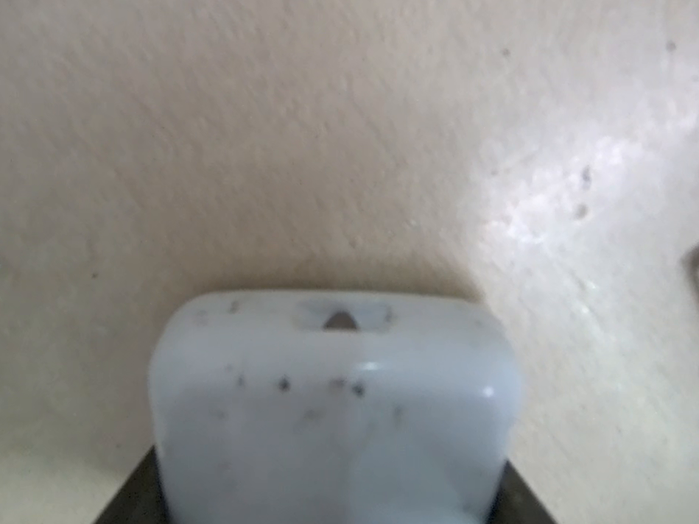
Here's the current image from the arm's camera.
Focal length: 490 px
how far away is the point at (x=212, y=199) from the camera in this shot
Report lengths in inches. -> It's roughly 2.8 inches from the lens.
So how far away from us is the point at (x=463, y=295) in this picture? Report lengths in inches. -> About 3.2 inches.
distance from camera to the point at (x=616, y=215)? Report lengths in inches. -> I'd say 3.0 inches.
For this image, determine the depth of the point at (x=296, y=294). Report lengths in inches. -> That's 2.9 inches.
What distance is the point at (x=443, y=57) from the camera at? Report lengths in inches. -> The depth is 2.5 inches.
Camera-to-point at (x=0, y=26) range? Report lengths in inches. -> The camera is 2.3 inches from the point at (x=0, y=26).
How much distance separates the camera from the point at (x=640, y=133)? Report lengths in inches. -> The camera is 2.7 inches from the point at (x=640, y=133).
